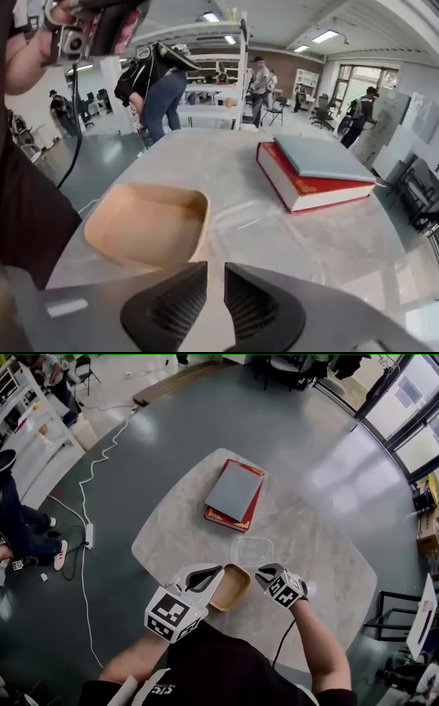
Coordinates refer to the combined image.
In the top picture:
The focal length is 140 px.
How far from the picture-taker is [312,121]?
170.77 inches

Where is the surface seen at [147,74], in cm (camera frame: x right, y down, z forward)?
(-59.3, -87.1, 96.7)

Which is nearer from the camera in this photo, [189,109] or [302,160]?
[302,160]

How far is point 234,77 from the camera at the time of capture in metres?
5.328

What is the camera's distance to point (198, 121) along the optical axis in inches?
130.80

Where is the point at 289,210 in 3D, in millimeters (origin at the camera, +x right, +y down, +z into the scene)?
(123, 58, 222)

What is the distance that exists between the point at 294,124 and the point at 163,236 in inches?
180.15

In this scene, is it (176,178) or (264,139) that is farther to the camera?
(264,139)

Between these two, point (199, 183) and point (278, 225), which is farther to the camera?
point (199, 183)

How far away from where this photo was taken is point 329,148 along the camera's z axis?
0.287 meters

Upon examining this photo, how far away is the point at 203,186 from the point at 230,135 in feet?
0.808

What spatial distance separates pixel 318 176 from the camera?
0.215m

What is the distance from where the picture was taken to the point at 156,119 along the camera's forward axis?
128.4cm

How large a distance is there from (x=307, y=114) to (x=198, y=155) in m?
6.595

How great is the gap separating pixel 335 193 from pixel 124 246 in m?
0.356

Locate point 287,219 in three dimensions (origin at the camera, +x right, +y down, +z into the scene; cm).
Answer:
(11.5, 7.0, 20.9)

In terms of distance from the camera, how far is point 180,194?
0.660 ft

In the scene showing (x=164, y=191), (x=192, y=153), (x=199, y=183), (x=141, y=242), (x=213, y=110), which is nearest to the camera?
(x=141, y=242)

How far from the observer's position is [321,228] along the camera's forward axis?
194mm

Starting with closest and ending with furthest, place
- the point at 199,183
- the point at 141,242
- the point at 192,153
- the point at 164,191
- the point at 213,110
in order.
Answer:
the point at 141,242 → the point at 164,191 → the point at 199,183 → the point at 192,153 → the point at 213,110

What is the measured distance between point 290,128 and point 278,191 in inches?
155.68

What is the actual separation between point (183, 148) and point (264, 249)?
314 mm

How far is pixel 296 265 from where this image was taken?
0.151 meters
